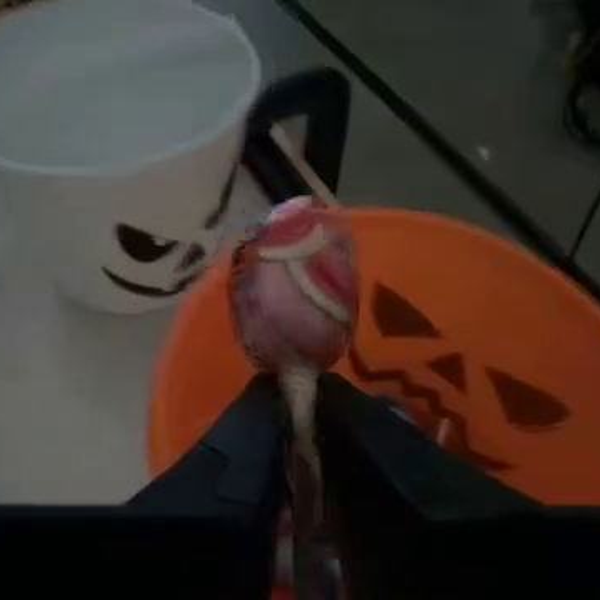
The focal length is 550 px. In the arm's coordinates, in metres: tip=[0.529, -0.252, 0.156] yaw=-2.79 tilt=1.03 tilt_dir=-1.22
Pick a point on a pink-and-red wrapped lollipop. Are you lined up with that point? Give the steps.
Pink-and-red wrapped lollipop: pixel (292, 279)
Spot straight below the gripper: (301, 394)
Gap right in the image ≈ -0.003 m
Gap up in the image ≈ 0.010 m
Image right, in the arm's axes = (cos(yaw), sin(yaw)) = (cos(-2.79), sin(-2.79)) = (-0.939, -0.344)
Image up, in the arm's axes = (-sin(yaw), cos(yaw)) = (0.344, -0.939)
Move = gap right × image right + gap up × image up = -0.003 × (-0.939, -0.344) + 0.010 × (0.344, -0.939) = (0.006, -0.008) m
Goal = tip + move = (0.529, -0.252) + (0.006, -0.008) = (0.535, -0.260) m
Distance to move = √(0.006² + (-0.008)²) = 0.010 m
Lined up (within 0.02 m)? 0.010 < 0.02, so yes
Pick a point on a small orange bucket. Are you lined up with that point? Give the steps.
Small orange bucket: pixel (495, 375)
Spot straight below the gripper: (301, 394)
Gap right in the image ≈ 0.084 m
Gap up in the image ≈ 0.054 m
Image right, in the arm's axes = (cos(yaw), sin(yaw)) = (cos(-2.79), sin(-2.79)) = (-0.939, -0.344)
Image up, in the arm's axes = (-sin(yaw), cos(yaw)) = (0.344, -0.939)
Move = gap right × image right + gap up × image up = 0.084 × (-0.939, -0.344) + 0.054 × (0.344, -0.939) = (-0.060, -0.080) m
Goal = tip + move = (0.529, -0.252) + (-0.060, -0.080) = (0.469, -0.332) m
Distance to move = √((-0.060)² + (-0.080)²) = 0.100 m
Lined up (within 0.02 m)? 0.100 ≥ 0.02, so no
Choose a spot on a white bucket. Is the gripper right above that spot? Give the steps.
White bucket: pixel (107, 124)
Spot straight below the gripper: (301, 394)
Gap right in the image ≈ -0.091 m
Gap up in the image ≈ 0.216 m
Image right, in the arm's axes = (cos(yaw), sin(yaw)) = (cos(-2.79), sin(-2.79)) = (-0.939, -0.344)
Image up, in the arm's axes = (-sin(yaw), cos(yaw)) = (0.344, -0.939)
Move = gap right × image right + gap up × image up = -0.091 × (-0.939, -0.344) + 0.216 × (0.344, -0.939) = (0.160, -0.172) m
Goal = tip + move = (0.529, -0.252) + (0.160, -0.172) = (0.689, -0.424) m
Distance to move = √(0.160² + (-0.172)²) = 0.235 m
Lined up (within 0.02 m)? 0.235 ≥ 0.02, so no
